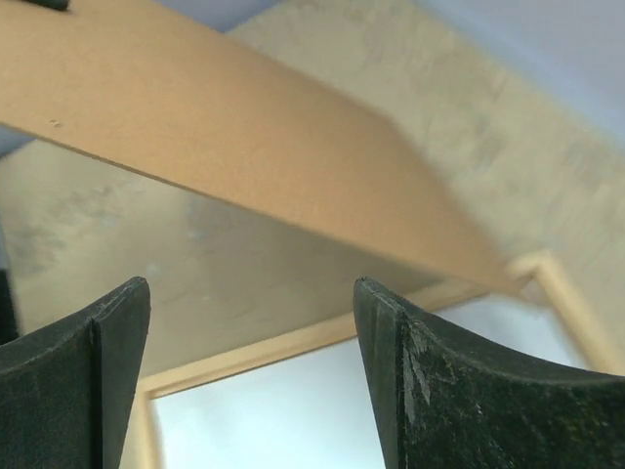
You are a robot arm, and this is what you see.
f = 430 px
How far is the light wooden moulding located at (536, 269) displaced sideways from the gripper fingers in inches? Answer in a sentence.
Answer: Seen from the wrist camera, the light wooden moulding located at (536, 269) is offset from the fingertips by 10.9 inches right.
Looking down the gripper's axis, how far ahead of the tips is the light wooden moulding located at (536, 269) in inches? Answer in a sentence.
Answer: Along the tool axis, the light wooden moulding located at (536, 269) sits beyond the tool tip by 6.0 inches.
